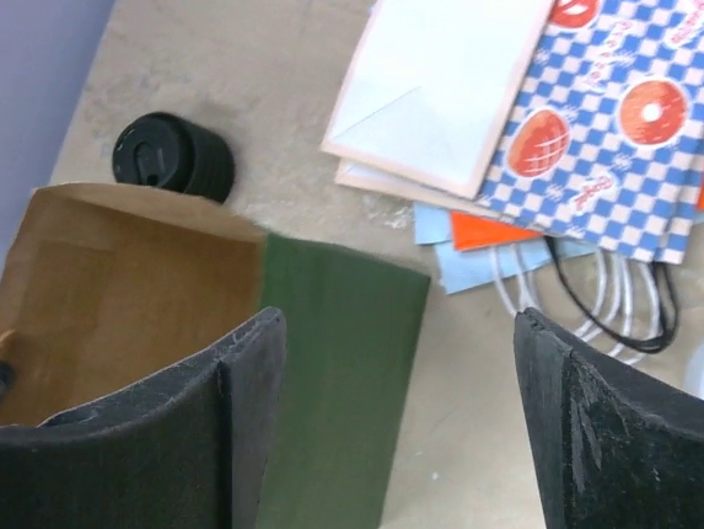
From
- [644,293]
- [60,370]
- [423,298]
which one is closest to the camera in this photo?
[60,370]

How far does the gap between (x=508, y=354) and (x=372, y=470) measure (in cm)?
13.5

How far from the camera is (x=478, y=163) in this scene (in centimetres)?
39.0

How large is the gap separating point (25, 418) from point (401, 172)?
0.288 m

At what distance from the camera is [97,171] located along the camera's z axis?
57.0 centimetres

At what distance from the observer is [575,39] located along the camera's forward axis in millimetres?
376

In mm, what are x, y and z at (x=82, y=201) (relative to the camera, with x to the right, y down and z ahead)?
(-111, -26, 232)

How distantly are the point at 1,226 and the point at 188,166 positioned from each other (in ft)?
0.925

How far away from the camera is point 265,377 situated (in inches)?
5.12

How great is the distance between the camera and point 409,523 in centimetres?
42.8

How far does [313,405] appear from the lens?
266mm

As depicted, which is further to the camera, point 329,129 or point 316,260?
point 329,129

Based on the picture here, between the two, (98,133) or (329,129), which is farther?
(98,133)

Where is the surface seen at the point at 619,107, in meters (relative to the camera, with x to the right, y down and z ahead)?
(0.188, -0.110, 0.357)

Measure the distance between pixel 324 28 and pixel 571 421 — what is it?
1.538 ft

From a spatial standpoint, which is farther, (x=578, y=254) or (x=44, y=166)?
(x=44, y=166)

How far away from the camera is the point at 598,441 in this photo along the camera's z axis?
0.268 ft

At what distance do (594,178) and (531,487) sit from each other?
23.7 cm

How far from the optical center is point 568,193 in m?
0.365

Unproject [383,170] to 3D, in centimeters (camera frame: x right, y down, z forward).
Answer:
(2.7, -7.6, 43.2)

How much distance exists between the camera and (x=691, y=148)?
0.335m

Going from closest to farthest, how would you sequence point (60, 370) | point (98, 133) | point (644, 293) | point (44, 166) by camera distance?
point (60, 370) < point (644, 293) < point (98, 133) < point (44, 166)

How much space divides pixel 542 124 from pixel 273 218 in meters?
0.247
